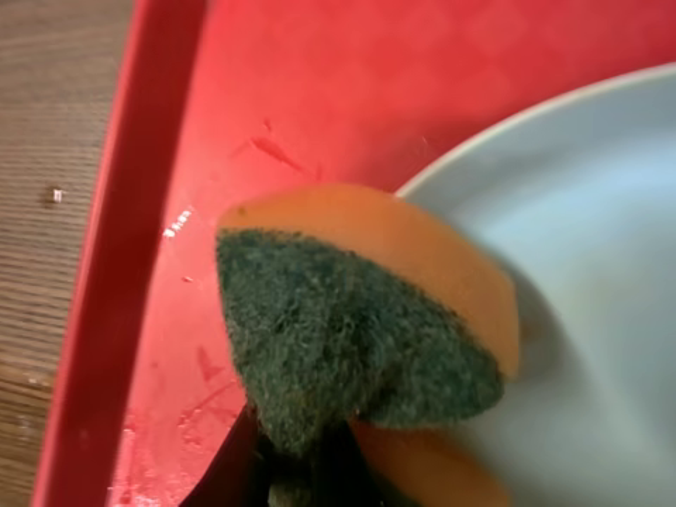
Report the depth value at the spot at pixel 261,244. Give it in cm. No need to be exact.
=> 7
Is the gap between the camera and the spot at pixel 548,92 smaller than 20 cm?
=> yes
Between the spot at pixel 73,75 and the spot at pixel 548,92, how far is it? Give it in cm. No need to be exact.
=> 15
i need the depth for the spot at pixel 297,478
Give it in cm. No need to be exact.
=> 7
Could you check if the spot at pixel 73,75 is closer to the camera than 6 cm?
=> no
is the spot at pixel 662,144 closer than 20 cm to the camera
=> yes
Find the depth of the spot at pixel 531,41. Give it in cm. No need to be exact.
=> 12
